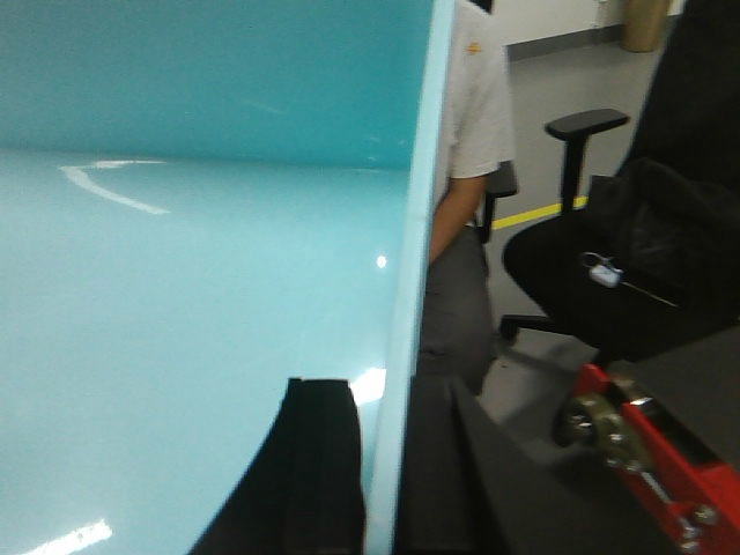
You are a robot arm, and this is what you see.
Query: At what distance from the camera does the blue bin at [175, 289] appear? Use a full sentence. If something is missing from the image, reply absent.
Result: The blue bin at [175, 289] sits 22.3 centimeters from the camera.
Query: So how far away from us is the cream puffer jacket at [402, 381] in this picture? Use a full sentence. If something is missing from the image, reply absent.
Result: absent
